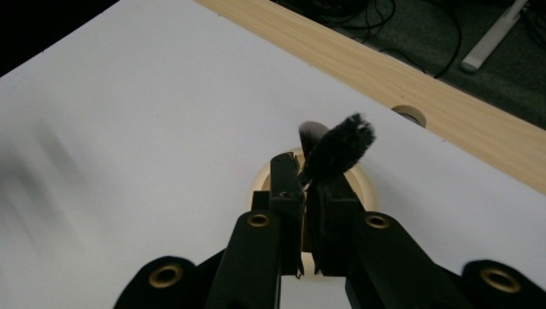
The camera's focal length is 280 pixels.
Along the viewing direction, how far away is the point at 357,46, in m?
0.436 m.

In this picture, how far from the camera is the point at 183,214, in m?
0.322 m.

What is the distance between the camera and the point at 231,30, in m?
0.456 m.

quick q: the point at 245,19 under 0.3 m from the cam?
No.

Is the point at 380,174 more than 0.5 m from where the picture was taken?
No.

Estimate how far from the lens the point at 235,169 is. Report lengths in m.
0.338 m.

